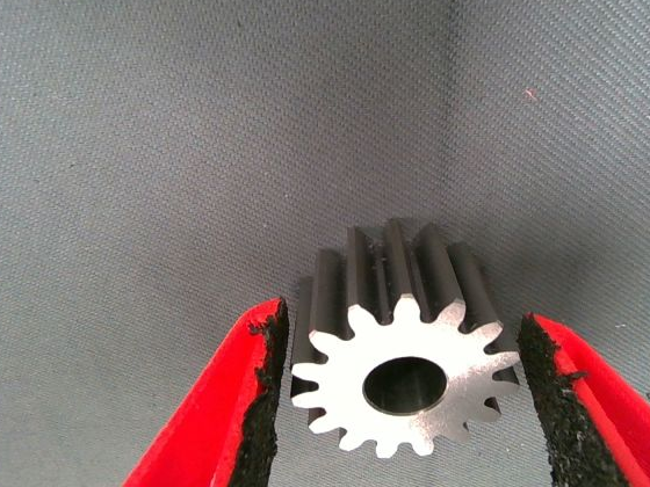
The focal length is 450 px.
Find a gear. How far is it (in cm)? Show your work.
Position in the image: (397, 376)
Opposite edges: (296, 335), (496, 344)
Apparent size = sqrt((496 - 296)^2 + (344 - 335)^2) = 200 px
True size: about 3.7 cm
Depth = focal length * true size / apparent size = 450 * 3.7 / 200 = 8.3 cm
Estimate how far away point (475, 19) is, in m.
0.076
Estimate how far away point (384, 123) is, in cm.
8.4
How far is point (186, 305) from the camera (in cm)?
10.2
